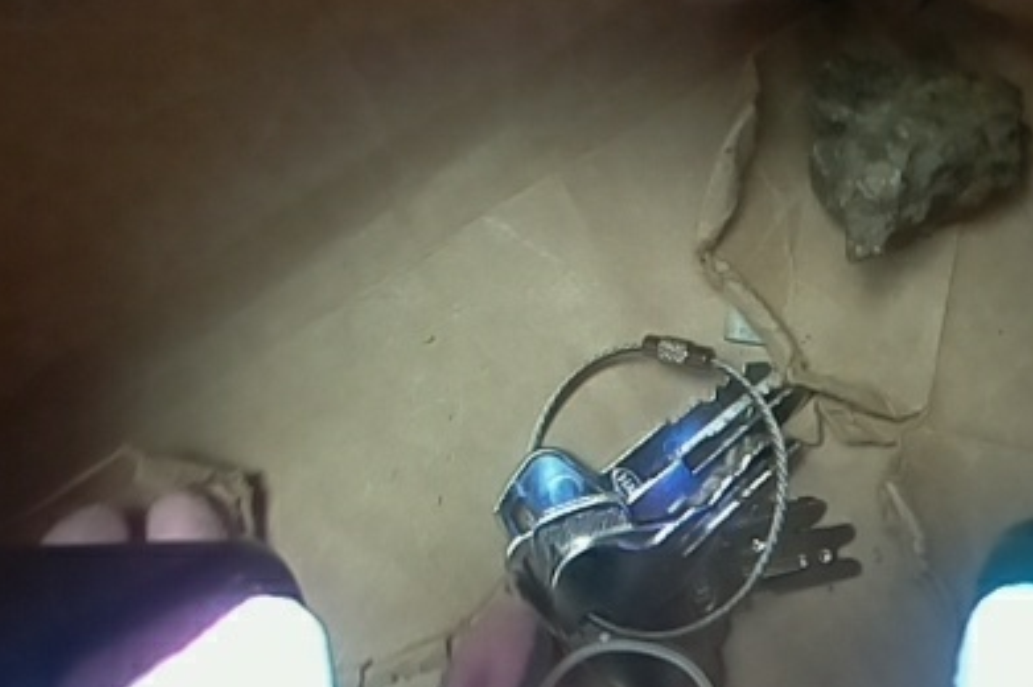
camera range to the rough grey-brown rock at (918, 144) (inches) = 5.1
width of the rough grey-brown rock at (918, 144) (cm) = 3.4
